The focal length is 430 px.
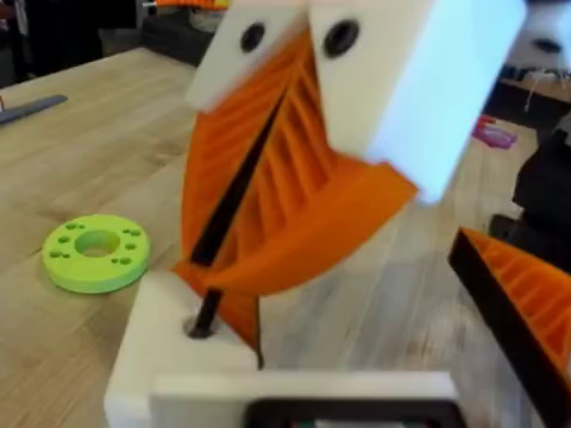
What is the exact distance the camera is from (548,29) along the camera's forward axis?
5.36 inches

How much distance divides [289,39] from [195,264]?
0.086m

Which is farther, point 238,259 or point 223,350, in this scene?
point 238,259

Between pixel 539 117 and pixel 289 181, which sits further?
pixel 539 117

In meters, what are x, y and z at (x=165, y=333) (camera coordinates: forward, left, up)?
(0.120, 0.034, -0.034)

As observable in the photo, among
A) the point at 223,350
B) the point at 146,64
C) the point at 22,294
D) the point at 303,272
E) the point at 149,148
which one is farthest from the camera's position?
the point at 146,64

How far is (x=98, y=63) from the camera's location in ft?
2.542

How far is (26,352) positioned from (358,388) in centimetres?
28.9

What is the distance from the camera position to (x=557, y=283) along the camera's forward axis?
0.356 ft

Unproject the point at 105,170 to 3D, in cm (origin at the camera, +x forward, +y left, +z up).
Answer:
(49.7, 21.2, 5.1)

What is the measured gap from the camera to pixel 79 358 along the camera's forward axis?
30.0 centimetres

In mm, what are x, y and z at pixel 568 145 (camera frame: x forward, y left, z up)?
(362, -224, 54)

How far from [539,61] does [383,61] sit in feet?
0.240

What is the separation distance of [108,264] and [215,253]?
0.238 m

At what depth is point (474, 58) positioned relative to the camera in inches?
4.80

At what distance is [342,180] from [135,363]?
7.4 cm

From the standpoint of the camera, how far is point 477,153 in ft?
2.372

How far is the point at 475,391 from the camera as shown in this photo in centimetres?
34.5

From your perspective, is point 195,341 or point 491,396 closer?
point 195,341

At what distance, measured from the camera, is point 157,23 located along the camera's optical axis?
0.834m

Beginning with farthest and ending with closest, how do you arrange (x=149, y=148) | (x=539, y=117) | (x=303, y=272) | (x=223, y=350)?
(x=539, y=117)
(x=149, y=148)
(x=303, y=272)
(x=223, y=350)

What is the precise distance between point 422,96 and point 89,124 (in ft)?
1.855

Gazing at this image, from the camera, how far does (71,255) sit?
35.4 centimetres
